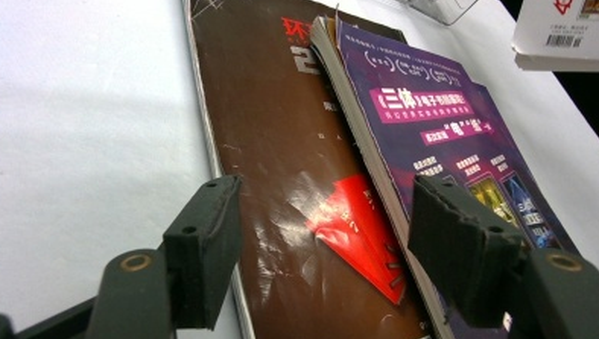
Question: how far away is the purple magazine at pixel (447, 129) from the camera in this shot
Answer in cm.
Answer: 24

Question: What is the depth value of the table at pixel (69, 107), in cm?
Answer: 14

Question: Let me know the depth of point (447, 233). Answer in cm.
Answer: 8

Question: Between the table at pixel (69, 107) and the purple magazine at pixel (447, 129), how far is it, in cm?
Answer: 23

